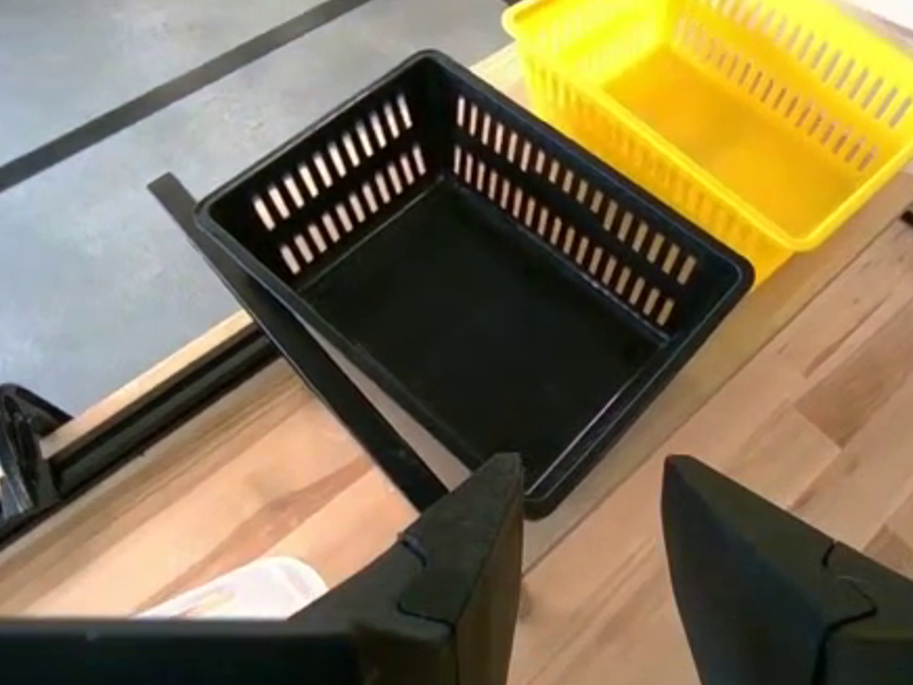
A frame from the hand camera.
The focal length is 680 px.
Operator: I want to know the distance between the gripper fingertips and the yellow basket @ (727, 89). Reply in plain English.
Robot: Close to 301 mm.
